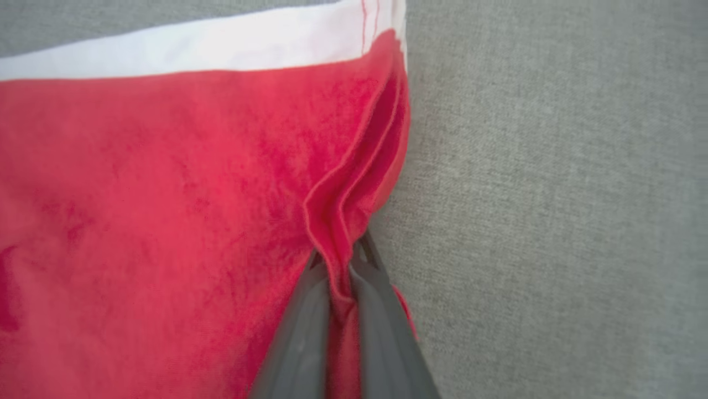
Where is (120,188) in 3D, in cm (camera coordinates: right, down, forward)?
(-8.8, -1.2, 9.8)

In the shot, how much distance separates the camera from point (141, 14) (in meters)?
0.111

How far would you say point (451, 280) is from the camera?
91 mm

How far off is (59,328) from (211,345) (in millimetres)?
58

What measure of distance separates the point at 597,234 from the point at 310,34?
0.409ft

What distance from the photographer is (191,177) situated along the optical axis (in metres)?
0.098

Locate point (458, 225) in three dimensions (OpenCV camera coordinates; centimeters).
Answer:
(3.5, 0.2, 9.2)

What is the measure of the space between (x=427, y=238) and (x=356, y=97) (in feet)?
0.185

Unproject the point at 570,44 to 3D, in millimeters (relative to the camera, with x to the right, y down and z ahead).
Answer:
(78, -64, 95)

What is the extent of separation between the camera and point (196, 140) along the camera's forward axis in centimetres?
9.9

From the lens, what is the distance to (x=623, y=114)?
0.091m

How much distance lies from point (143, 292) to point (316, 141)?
81 mm

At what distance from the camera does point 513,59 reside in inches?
3.77

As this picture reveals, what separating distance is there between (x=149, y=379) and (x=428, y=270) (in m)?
0.104

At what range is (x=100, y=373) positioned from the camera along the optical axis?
91 millimetres

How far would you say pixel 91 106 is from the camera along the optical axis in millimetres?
102

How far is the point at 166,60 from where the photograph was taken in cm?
10.5

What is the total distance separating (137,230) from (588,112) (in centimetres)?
16.6
